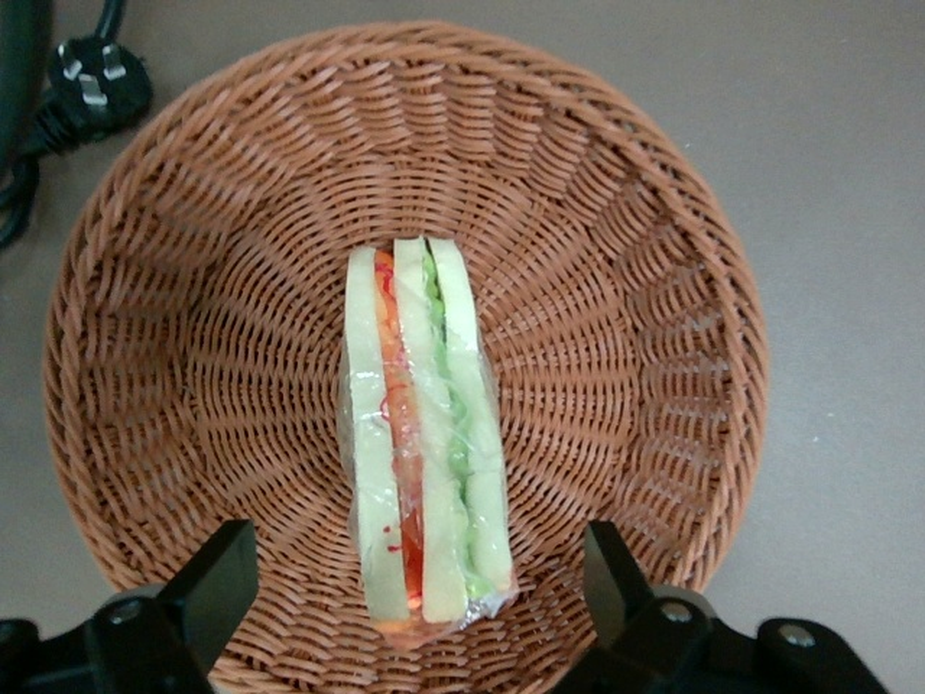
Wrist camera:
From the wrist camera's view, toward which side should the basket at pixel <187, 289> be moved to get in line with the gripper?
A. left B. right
B.
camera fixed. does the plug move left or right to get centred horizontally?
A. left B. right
B.
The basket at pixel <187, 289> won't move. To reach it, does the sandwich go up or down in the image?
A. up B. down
A.
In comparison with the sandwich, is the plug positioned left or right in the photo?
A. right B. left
B.
